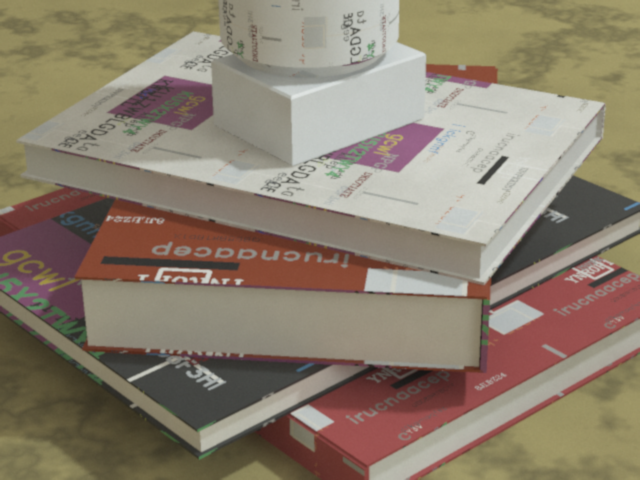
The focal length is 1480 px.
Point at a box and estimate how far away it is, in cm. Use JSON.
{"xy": [318, 104], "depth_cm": 49.1}
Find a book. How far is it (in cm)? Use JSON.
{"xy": [344, 198], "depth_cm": 47.3}
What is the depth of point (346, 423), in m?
0.46
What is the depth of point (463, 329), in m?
0.46
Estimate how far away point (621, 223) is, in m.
0.55
